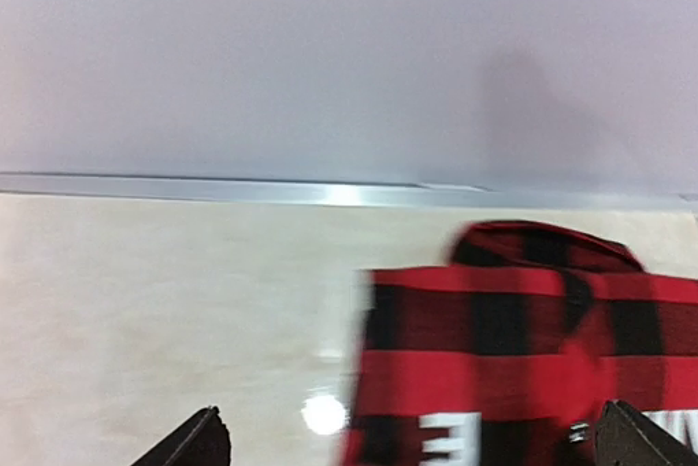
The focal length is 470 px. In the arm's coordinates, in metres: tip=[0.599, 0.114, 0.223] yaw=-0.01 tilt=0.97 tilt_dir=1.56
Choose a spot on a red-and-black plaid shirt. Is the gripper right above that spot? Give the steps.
Red-and-black plaid shirt: pixel (549, 384)
Where the gripper would land: (414, 445)
Gap right in the image ≈ 0.078 m
Gap up in the image ≈ 0.030 m
Image right, in the arm's axes = (cos(yaw), sin(yaw)) = (cos(-0.01), sin(-0.01)) = (1.000, -0.010)
Image up, in the arm's axes = (-sin(yaw), cos(yaw)) = (0.010, 1.000)
Move = gap right × image right + gap up × image up = 0.078 × (1.000, -0.010) + 0.030 × (0.010, 1.000) = (0.078, 0.029) m
New position = tip + move = (0.599, 0.114) + (0.078, 0.029) = (0.677, 0.143) m
Distance to move = √(0.078² + 0.029²) = 0.083 m
Lined up (within 0.02 m)? 0.083 ≥ 0.02, so no
